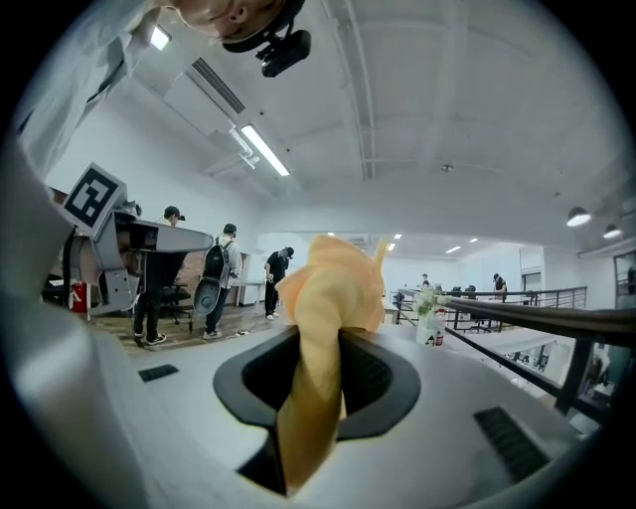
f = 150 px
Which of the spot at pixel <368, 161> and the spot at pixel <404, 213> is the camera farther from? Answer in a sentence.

In this photo, of the spot at pixel <368, 161> and the spot at pixel <404, 213>, the more distant one is the spot at pixel <404, 213>.

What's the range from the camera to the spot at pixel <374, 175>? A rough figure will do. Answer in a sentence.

The distance between the lens and the spot at pixel <374, 175> is 297 centimetres.

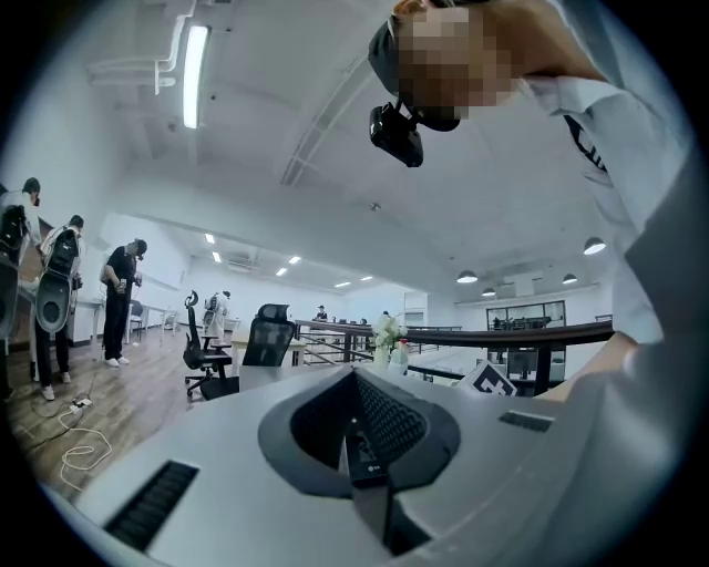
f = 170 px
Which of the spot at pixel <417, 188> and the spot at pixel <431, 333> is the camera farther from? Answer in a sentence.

In this photo, of the spot at pixel <417, 188> and the spot at pixel <431, 333>, the more distant one is the spot at pixel <417, 188>.

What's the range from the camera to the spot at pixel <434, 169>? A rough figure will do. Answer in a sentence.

The distance between the lens and the spot at pixel <434, 169> is 243 centimetres.

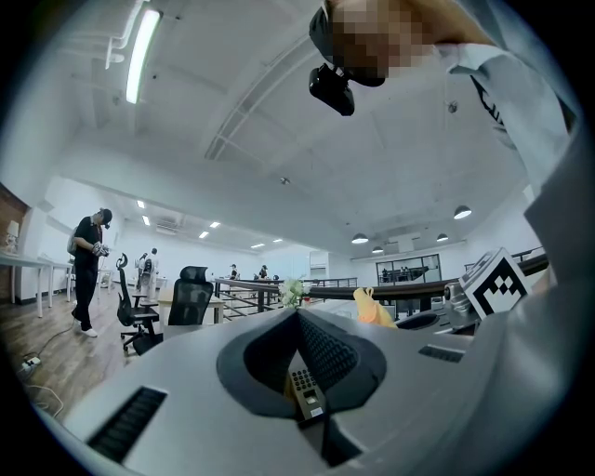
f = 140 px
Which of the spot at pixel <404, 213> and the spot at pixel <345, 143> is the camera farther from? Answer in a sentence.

In this photo, of the spot at pixel <404, 213> and the spot at pixel <345, 143>, the more distant one is the spot at pixel <404, 213>.

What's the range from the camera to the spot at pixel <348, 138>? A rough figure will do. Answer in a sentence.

The distance between the lens and the spot at pixel <348, 138> is 233 centimetres.

